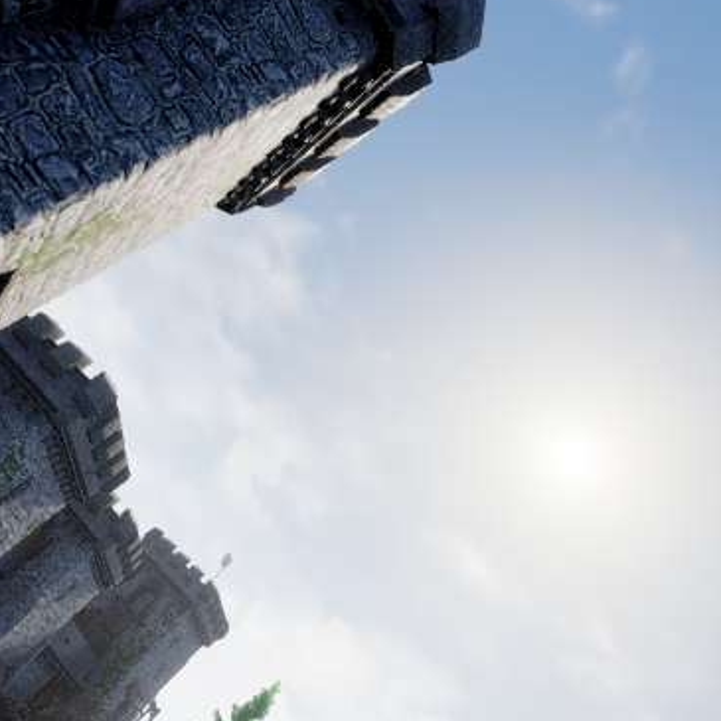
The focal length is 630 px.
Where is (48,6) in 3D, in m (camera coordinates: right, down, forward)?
(-5.21, -5.89, 9.49)

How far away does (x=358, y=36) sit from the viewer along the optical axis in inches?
537

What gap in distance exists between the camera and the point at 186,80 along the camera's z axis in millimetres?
11013

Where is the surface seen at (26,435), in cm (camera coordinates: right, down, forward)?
(-1669, 358, 3082)

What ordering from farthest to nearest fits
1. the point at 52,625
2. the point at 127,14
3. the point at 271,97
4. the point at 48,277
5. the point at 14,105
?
the point at 52,625
the point at 48,277
the point at 271,97
the point at 127,14
the point at 14,105

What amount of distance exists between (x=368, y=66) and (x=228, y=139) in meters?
4.44

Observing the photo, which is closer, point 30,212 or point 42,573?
point 30,212

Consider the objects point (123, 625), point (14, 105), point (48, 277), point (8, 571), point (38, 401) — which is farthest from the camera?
point (123, 625)

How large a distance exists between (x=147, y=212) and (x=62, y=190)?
5.01 m

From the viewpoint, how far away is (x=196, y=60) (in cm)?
1119

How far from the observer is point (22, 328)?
1290 inches

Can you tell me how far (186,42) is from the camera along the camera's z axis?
11.1 m

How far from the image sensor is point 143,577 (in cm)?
7447

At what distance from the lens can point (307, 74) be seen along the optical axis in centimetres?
1271

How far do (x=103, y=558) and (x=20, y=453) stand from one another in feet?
69.6

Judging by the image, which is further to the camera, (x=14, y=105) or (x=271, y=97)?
(x=271, y=97)

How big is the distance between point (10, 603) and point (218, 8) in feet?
151

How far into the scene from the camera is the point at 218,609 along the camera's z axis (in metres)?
76.8

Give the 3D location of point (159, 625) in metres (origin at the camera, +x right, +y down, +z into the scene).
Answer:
(-22.27, 28.16, 71.09)

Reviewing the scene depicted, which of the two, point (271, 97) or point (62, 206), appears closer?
point (62, 206)

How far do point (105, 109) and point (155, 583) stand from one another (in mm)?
73511

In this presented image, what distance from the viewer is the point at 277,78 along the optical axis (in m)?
12.2

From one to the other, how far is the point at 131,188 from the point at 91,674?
68.9 meters
